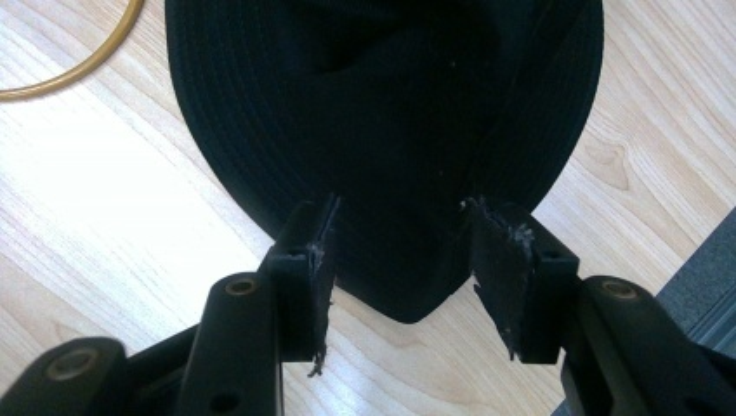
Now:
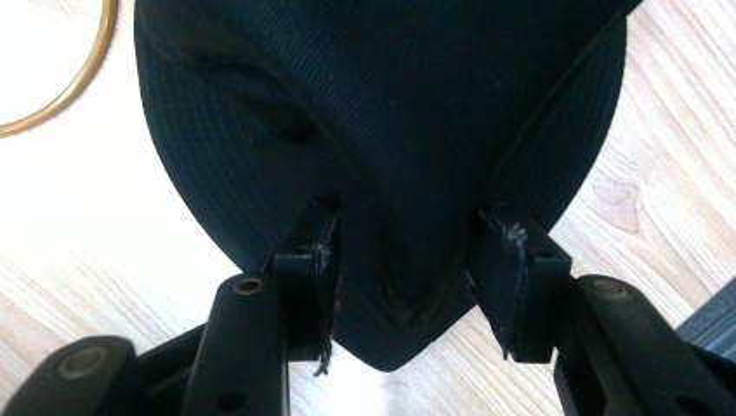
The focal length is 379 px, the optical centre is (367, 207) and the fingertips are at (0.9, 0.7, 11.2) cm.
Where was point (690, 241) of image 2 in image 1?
[673, 197]
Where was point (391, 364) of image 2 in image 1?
[409, 317]
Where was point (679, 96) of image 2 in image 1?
[650, 68]
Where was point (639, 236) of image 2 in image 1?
[629, 193]
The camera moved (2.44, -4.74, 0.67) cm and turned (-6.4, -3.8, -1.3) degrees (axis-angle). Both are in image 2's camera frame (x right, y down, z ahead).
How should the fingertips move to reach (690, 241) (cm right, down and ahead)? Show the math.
In image 1: (673, 197)
Lens distortion: small
Without the rotation = (673, 197) rotated by (6.4, 3.8, 1.3) degrees = (721, 160)
Disparity in y = 160 - 241 = -81 px
Pixels from centre = 160 - 207 = -47 px
Depth = (focal length * move down - pixels from centre * move ahead) / disparity = (379 * (-4.74) - (-47) * 0.67) / (-81) = (-1796.46 - (-31.49)) / (-81) = -1764.97 / (-81) = 21.8 cm
Right of the camera ≈ 18.8 cm
Down from the camera ≈ 2.0 cm
Offset = (right, down, depth) - fingertips = (18.8, 2.0, 21.8) - (0.9, 0.7, 11.2) = (17.9, 1.3, 10.6) cm
Between the fingers? no
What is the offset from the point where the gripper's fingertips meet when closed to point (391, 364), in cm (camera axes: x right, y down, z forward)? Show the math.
In image 1: (409, 317)
Lens distortion: small
Without the rotation = (409, 317) rotated by (6.4, 3.8, 1.3) degrees = (431, 274)
Disparity in y = 274 - 364 = -90 px
Pixels from centre = 274 - 207 = 67 px
Depth = (focal length * move down - pixels from centre * move ahead) / disparity = (379 * (-4.74) - 67 * 0.67) / (-90) = (-1796.46 - 44.89) / (-90) = -1841.35 / (-90) = 20.5 cm
Right of the camera = (x - centre x) * depth / focal length = (391 - 367) * 20.5 / 379 = 1.3 cm
Down from the camera = (y - centre y) * depth / focal length = (364 - 207) * 20.5 / 379 = 8.5 cm
Offset = (right, down, depth) - fingertips = (1.3, 8.5, 20.5) - (0.9, 0.7, 11.2) = (0.4, 7.8, 9.3) cm
Between the fingers? no
